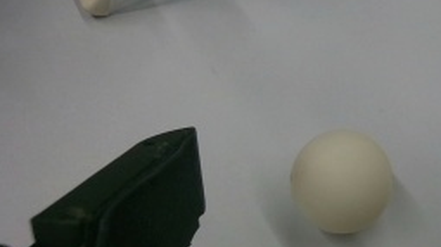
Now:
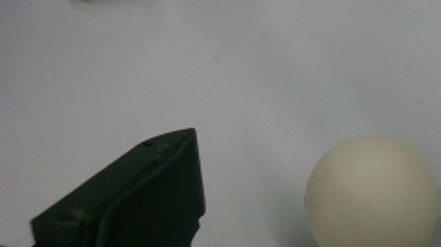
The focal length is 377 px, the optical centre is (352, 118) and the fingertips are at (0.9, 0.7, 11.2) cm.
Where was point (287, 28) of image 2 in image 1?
[273, 48]
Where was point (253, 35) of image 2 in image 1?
[244, 53]
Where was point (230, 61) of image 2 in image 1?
[225, 74]
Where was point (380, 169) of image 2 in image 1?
[351, 155]
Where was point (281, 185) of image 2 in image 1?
[268, 174]
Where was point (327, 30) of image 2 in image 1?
[306, 51]
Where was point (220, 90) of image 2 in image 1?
[216, 97]
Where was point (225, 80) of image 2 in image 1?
[220, 89]
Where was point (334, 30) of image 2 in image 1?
[312, 51]
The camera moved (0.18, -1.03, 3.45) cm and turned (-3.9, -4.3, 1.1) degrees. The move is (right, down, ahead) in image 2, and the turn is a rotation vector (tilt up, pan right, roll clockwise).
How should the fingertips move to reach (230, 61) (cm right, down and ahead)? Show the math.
Match in image 1: (225, 74)
Lens distortion: small
With the camera's turn undone = (225, 74) rotated by (3.9, 4.3, -1.1) degrees = (254, 51)
Shift in x = 254 − 230 = 24 px
Pixels from centre = 254 − 352 = -98 px
Depth = (focal length × move right − pixels from centre × move ahead) / shift = (377 × 0.18 − (-98) × 3.45) / 24 = (67.86 − (-338.1)) / 24 = 405.96 / 24 = 16.9 cm
Right of the camera = (x − centre x) × depth / focal length = (230 − 352) × 16.9 / 377 = -5.5 cm
Down from the camera = (y − centre y) × depth / focal length = (61 − 118) × 16.9 / 377 = -2.6 cm
Offset = (right, down, depth) − fingertips = (-5.5, -2.6, 16.9) − (0.9, 0.7, 11.2) = (-6.4, -3.3, 5.7) cm
Between the fingers? no
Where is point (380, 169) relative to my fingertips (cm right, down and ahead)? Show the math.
Match in image 1: (351, 155)
Lens distortion: small
With the camera's turn undone = (351, 155) rotated by (3.9, 4.3, -1.1) degrees = (380, 129)
Shift in y = 129 − 169 = -40 px
Pixels from centre = 129 − 118 = 11 px
Depth = (focal length × move down − pixels from centre × move ahead) / shift = (377 × (-1.03) − 11 × 3.45) / (-40) = (-388.31 − 37.95) / (-40) = -426.26 / (-40) = 10.7 cm
Right of the camera = (x − centre x) × depth / focal length = (380 − 352) × 10.7 / 377 = 0.8 cm
Down from the camera = (y − centre y) × depth / focal length = (169 − 118) × 10.7 / 377 = 1.4 cm
Offset = (right, down, depth) − fingertips = (0.8, 1.4, 10.7) − (0.9, 0.7, 11.2) = (-0.1, 0.7, -0.5) cm
Between the fingers? yes
